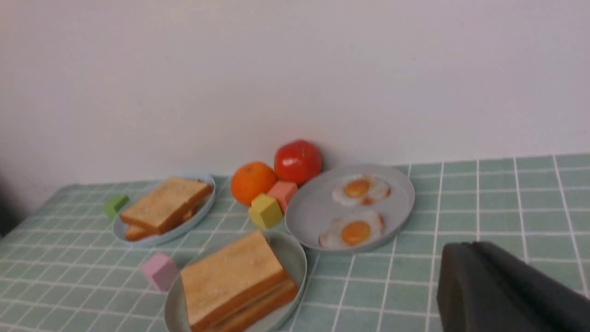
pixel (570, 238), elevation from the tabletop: 0mm
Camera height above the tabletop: 378mm
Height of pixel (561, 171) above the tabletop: 0mm
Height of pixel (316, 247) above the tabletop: 21mm
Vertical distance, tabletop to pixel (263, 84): 178mm
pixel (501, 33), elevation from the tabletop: 190mm
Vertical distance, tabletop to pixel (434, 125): 72mm
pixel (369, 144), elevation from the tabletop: 51mm
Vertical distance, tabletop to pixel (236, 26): 271mm
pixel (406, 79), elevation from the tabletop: 149mm
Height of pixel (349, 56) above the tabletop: 197mm
